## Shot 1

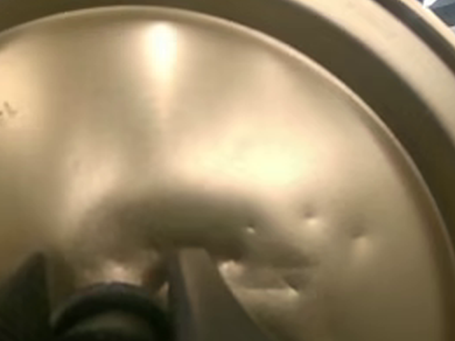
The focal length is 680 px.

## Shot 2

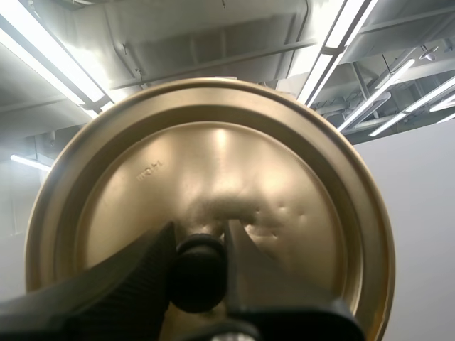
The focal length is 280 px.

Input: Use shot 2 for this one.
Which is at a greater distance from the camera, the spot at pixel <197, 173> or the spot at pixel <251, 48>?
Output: The spot at pixel <251, 48>.
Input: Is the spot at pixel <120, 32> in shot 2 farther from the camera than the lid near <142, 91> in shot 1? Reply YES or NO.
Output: YES.
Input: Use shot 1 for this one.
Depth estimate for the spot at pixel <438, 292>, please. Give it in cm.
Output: Around 14.8 cm.
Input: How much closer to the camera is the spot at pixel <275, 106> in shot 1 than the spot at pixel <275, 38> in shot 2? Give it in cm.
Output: 186.7 cm.
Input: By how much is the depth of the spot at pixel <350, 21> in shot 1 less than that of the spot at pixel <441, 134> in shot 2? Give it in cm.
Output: 37.3 cm.
